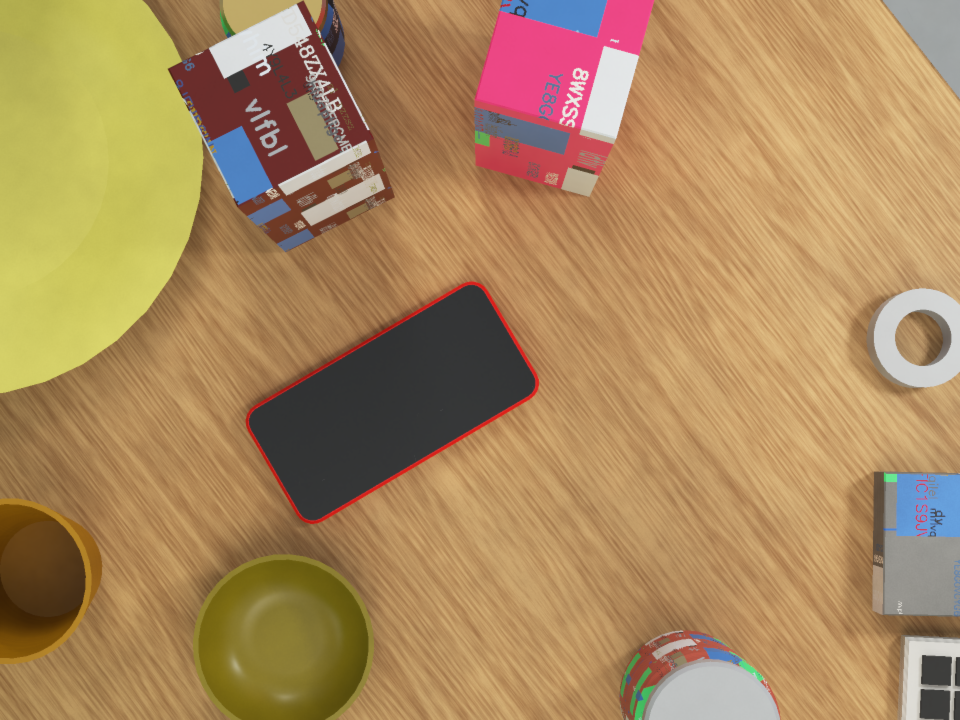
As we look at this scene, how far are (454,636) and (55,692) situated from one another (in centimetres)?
22.9

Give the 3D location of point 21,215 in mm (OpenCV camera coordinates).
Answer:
(-263, -83, 1022)

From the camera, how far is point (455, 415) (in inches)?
39.87

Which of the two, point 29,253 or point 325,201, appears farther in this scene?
point 29,253

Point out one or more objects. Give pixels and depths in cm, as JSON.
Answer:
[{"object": "box", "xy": [284, 128], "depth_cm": 82.1}, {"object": "bowl", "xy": [283, 641], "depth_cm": 101.2}]

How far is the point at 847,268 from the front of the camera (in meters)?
1.024

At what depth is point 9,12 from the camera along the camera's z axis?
102.3cm

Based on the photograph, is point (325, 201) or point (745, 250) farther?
point (745, 250)

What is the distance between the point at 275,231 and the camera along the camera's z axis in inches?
36.87

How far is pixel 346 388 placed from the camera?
1.013 m

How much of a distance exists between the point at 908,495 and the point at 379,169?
347 millimetres

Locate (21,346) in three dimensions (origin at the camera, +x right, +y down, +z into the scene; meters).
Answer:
(-0.259, -0.008, 1.008)

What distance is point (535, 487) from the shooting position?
1.019 m

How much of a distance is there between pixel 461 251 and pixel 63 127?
23.9 cm

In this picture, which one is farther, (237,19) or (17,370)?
(17,370)

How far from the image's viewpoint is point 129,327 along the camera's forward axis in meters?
1.003

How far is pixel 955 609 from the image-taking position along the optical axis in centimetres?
98.9

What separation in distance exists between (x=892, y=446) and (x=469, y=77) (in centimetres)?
32.2
